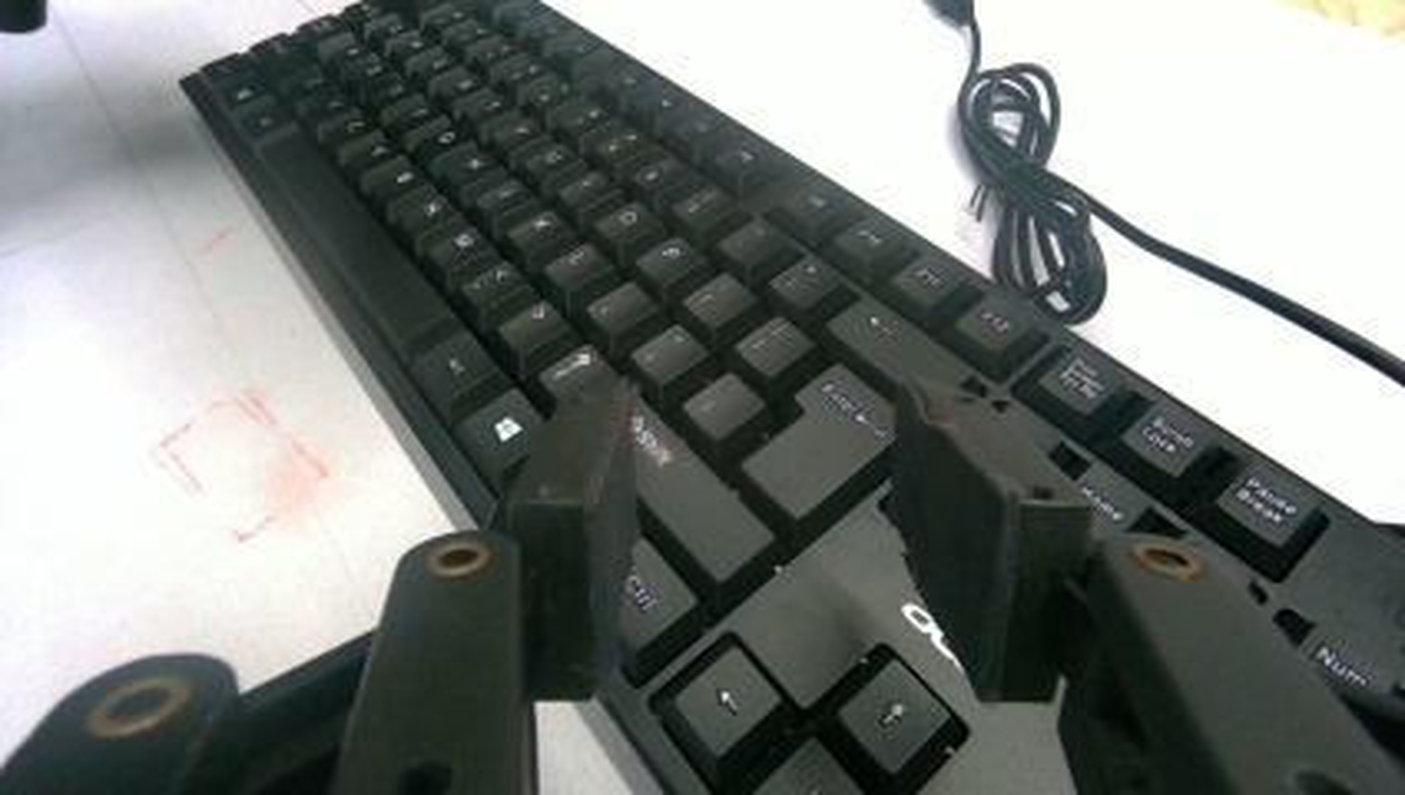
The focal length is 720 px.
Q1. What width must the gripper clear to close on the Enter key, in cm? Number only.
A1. 2.0

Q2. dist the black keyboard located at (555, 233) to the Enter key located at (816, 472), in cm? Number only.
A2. 9.7

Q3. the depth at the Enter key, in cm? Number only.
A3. 14.2

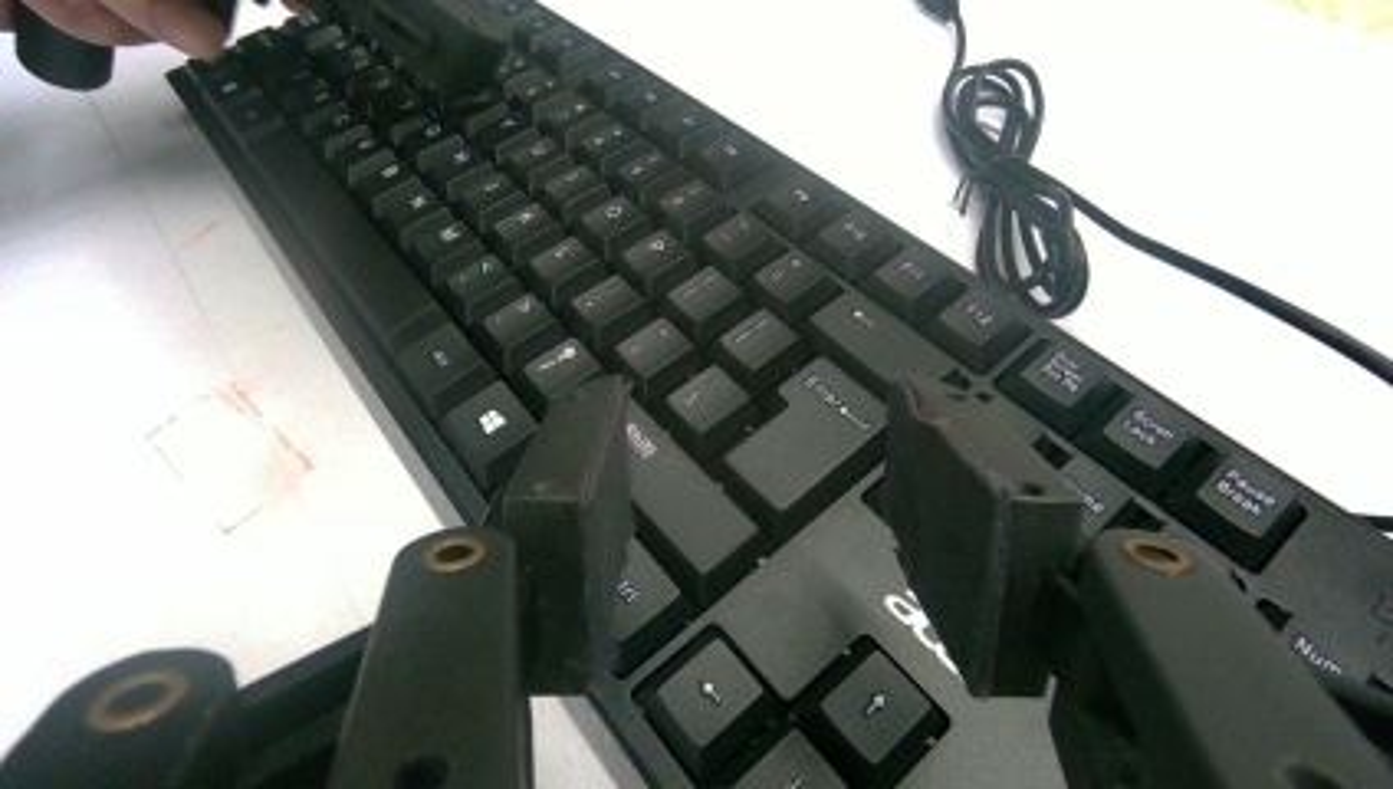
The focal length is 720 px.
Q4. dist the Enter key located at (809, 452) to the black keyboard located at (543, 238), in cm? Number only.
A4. 9.3

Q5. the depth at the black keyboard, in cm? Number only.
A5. 18.7

